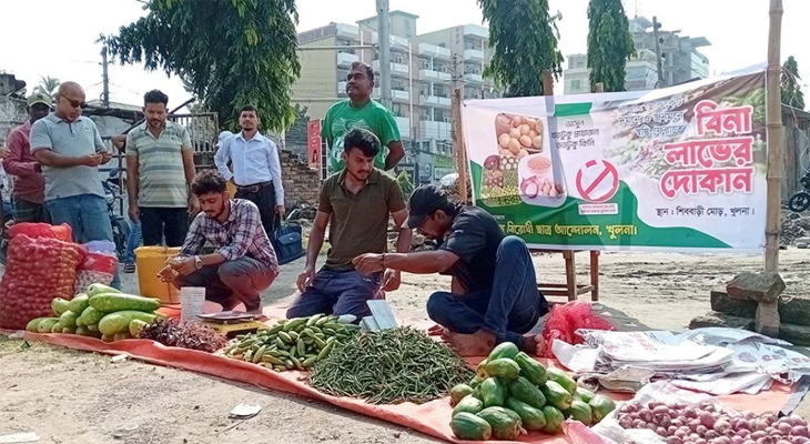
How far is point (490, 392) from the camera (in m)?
2.79
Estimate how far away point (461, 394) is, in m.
2.99
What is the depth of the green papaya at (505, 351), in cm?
297.7
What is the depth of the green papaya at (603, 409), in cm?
286.5
